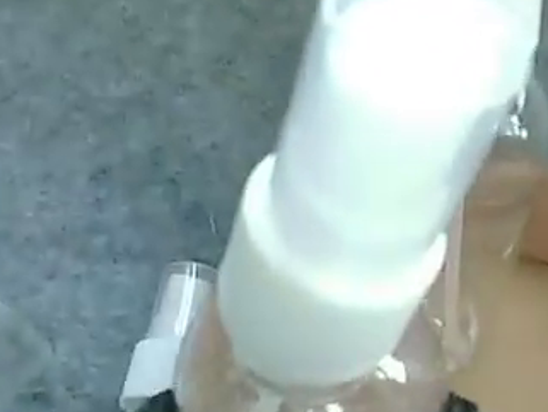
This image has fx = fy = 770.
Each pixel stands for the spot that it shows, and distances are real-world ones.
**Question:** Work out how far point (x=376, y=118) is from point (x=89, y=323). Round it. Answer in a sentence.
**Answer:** Going straight from point (x=376, y=118) to point (x=89, y=323) covers 18 centimeters.

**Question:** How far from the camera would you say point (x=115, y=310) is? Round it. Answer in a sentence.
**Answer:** The photo places point (x=115, y=310) at a depth of 23 centimeters.

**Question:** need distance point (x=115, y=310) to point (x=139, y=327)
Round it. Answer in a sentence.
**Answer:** The actual distance between point (x=115, y=310) and point (x=139, y=327) is close to 1 centimeter.

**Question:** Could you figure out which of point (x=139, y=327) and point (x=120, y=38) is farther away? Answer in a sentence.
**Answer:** Between point (x=120, y=38) and point (x=139, y=327), the one that lies farther from the camera is point (x=120, y=38).

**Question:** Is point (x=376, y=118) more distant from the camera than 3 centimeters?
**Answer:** yes

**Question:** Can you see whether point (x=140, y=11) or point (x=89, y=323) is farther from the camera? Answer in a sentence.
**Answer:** Of point (x=140, y=11) and point (x=89, y=323), the camera is farther from point (x=140, y=11).

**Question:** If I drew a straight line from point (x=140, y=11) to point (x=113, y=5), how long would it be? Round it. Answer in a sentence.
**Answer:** A straight line from point (x=140, y=11) to point (x=113, y=5) would be 1 centimeter long.

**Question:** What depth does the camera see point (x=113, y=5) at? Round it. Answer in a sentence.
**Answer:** The z-distance from the camera to point (x=113, y=5) is 30 centimeters.

